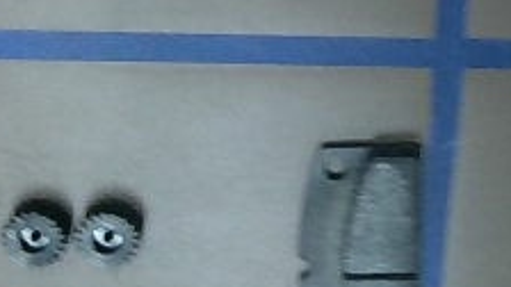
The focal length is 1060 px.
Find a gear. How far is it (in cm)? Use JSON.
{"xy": [35, 238], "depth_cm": 35.5}
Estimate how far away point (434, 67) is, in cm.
34.0
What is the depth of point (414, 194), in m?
0.34
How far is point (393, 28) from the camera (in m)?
0.34
